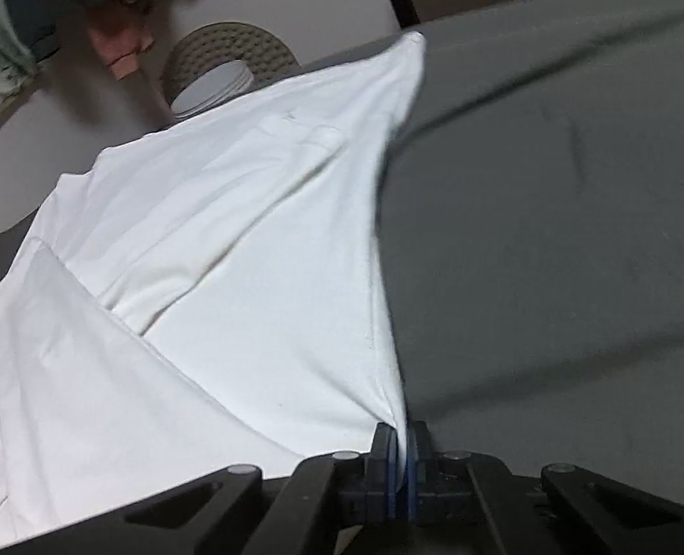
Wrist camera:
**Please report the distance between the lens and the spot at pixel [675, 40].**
Approx. 23.3cm

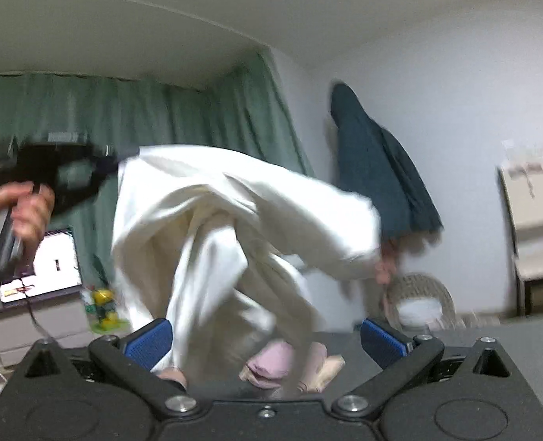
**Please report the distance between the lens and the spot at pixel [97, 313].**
Approx. 68.3cm

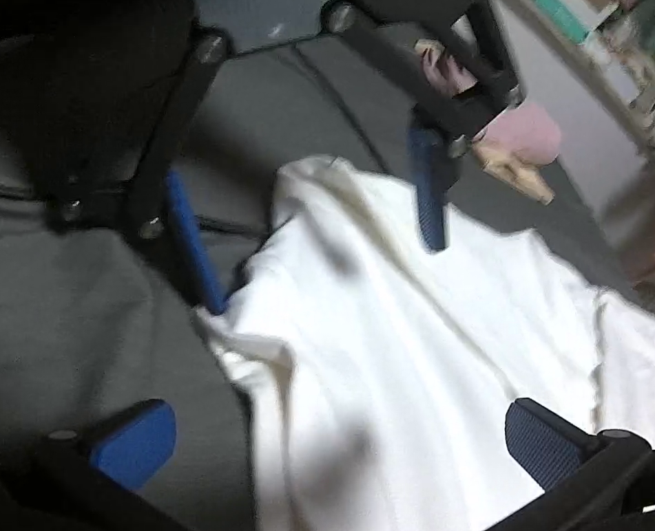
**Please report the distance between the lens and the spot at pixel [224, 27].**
Approx. 14.3cm

